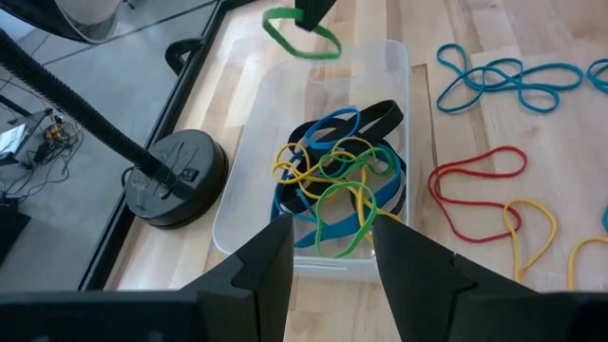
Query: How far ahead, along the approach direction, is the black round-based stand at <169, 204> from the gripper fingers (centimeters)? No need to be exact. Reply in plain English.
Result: The along-axis distance from the fingertips to the black round-based stand at <169, 204> works out to 20 centimeters.
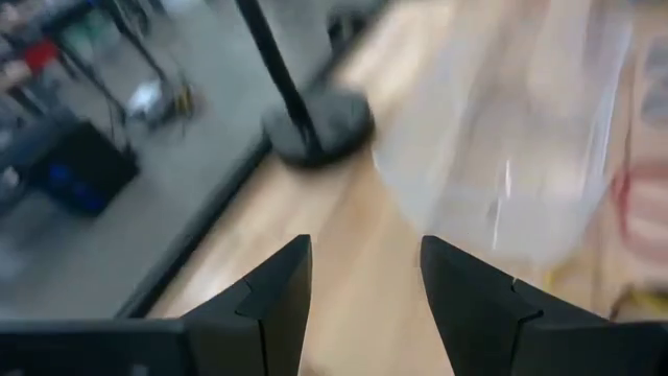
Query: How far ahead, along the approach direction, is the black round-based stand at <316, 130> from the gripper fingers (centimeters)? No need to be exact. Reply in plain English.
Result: The along-axis distance from the fingertips to the black round-based stand at <316, 130> works out to 28 centimeters.
